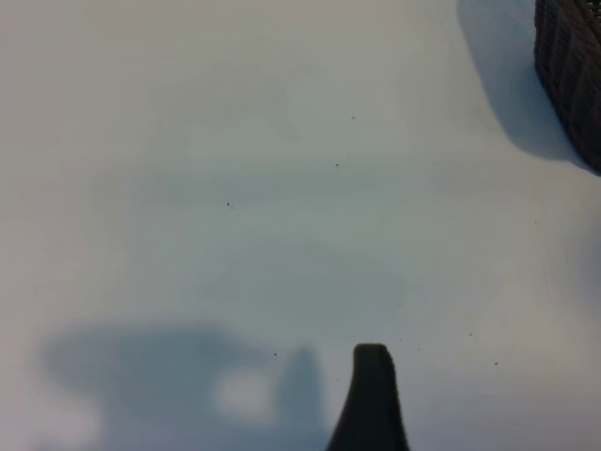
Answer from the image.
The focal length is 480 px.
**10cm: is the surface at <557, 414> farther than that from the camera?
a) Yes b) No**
a

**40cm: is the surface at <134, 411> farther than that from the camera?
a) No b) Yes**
a

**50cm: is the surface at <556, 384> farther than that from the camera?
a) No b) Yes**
a

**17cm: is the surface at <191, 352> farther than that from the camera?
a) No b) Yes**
b

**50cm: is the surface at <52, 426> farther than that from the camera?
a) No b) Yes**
a

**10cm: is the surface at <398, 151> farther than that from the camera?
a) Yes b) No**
a

